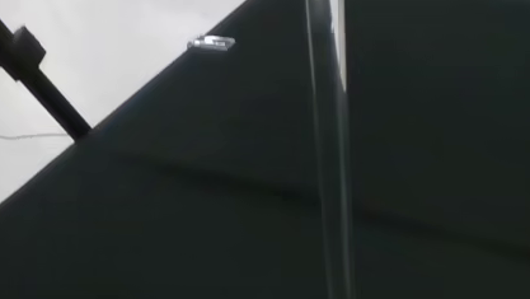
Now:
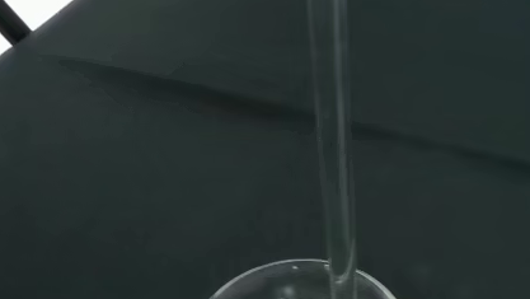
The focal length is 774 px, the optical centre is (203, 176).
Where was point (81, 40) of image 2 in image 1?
[140, 136]
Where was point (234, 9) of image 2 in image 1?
[277, 109]
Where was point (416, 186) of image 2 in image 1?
[455, 273]
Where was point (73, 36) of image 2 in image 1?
[132, 133]
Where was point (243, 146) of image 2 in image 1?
[297, 236]
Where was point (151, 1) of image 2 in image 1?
[201, 101]
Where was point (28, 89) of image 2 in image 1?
[96, 182]
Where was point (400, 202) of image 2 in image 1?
[443, 287]
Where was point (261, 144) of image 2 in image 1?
[312, 233]
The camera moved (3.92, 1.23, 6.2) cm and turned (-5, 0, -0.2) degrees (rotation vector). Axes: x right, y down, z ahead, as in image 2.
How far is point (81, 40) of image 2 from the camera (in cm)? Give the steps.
Match in image 1: (140, 136)
Lens distortion: small
Corrected for the turn = (140, 136) rotated by (5, 0, 0.2) degrees = (140, 68)
Disparity in x = 140 - 81 = 59 px
Pixels from centre = 140 - 203 = -63 px
Depth = (focal length × move right - pixels from centre × move ahead) / disparity = (774 × 3.92 - (-63) × 6.2) / 59 = (3034.08 - (-390.6)) / 59 = 3424.68 / 59 = 58.0 cm
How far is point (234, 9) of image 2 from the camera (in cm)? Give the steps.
Match in image 1: (277, 109)
Lens distortion: small
Corrected for the turn = (277, 109) rotated by (5, 0, 0.2) degrees = (278, 41)
Disparity in x = 278 - 234 = 44 px
Pixels from centre = 278 - 203 = 75 px
Depth = (focal length × move right - pixels from centre × move ahead) / disparity = (774 × 3.92 - 75 × 6.2) / 44 = (3034.08 - 465) / 44 = 2569.08 / 44 = 58.4 cm
